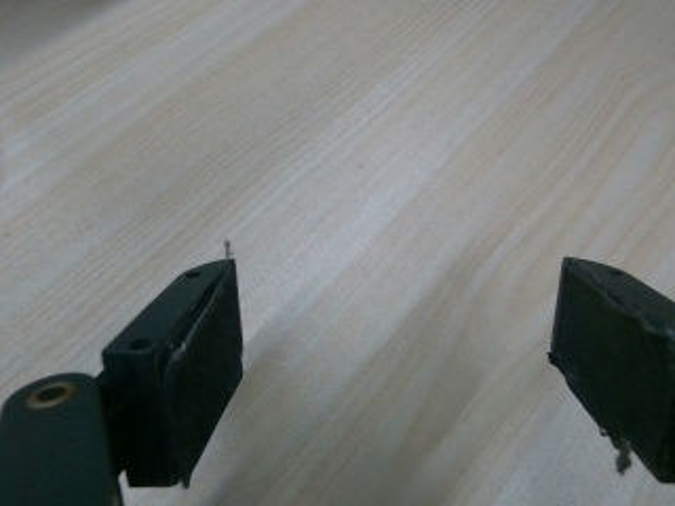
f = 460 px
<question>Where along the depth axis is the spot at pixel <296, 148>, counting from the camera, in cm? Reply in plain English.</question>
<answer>From the viewpoint of this photo, the spot at pixel <296, 148> is 14.5 centimetres away.</answer>
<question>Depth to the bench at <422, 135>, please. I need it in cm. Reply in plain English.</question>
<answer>The camera is separated from the bench at <422, 135> by 14.9 centimetres.</answer>
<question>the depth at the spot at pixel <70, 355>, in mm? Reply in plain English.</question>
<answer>The depth of the spot at pixel <70, 355> is 118 millimetres.</answer>
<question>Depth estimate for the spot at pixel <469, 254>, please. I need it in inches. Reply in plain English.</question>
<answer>The distance from the camera to the spot at pixel <469, 254> is 5.2 inches.</answer>
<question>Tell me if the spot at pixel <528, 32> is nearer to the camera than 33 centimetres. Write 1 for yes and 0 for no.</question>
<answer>1</answer>
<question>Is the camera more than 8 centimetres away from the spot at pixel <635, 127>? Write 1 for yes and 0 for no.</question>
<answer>1</answer>
